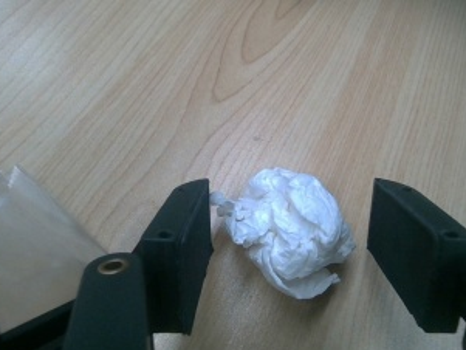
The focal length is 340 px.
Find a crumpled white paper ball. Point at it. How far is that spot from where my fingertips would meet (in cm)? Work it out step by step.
Where the fingertips would meet: pixel (284, 208), depth ≈ 11.4 cm
Crumpled white paper ball: pixel (291, 228), depth ≈ 9.3 cm
Forward = object depth - fingertip depth = 9.3 - 11.4 = -2.1 cm
Right of the fingertips ≈ 0.0 cm
Down from the fingertips ≈ 0.4 cm
Straight-line distance = √(forward² + right² + down²) = √((-2.1)² + 0.0² + 0.4²) = 2.1 cm
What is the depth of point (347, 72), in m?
0.162
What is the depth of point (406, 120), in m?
0.148
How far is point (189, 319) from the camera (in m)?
0.074
